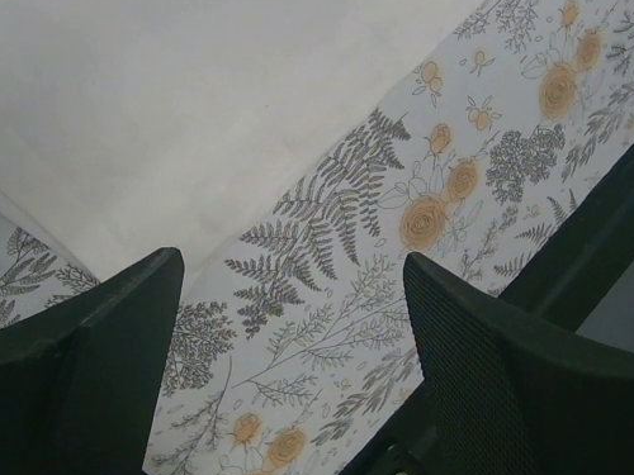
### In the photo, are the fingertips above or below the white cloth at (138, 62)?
In the photo, the fingertips are below the white cloth at (138, 62).

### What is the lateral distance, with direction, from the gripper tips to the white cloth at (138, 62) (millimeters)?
Best guess: 68mm to the left.

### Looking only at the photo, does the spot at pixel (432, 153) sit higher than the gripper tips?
Yes.

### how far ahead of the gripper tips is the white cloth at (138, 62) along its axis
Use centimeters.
I'd say 10.7cm.

